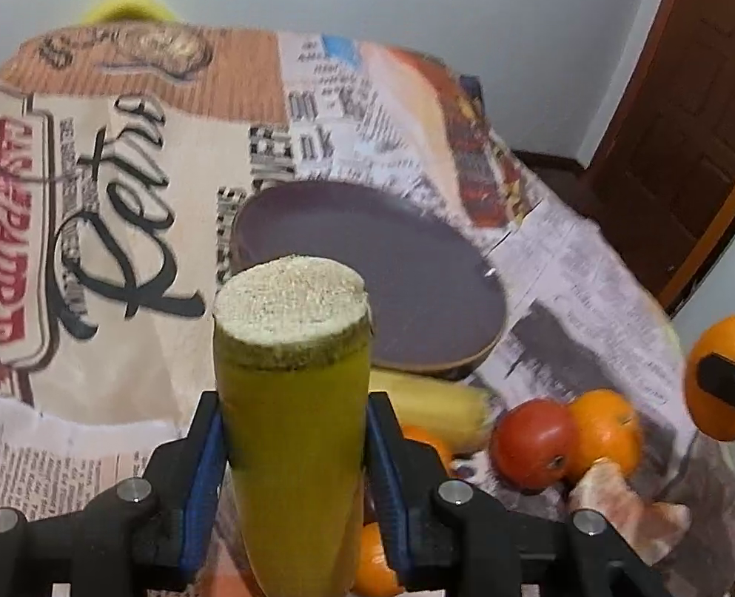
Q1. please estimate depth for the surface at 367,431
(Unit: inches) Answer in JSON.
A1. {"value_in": 4.2}

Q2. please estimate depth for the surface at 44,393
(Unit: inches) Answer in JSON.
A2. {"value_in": 7.1}

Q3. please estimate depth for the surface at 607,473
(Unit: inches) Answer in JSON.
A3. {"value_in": 8.3}

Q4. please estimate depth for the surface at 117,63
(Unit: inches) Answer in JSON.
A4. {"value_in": 15.2}

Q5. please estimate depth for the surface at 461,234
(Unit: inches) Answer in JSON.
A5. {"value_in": 14.4}

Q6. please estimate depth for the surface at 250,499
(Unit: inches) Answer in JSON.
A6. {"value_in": 4.1}

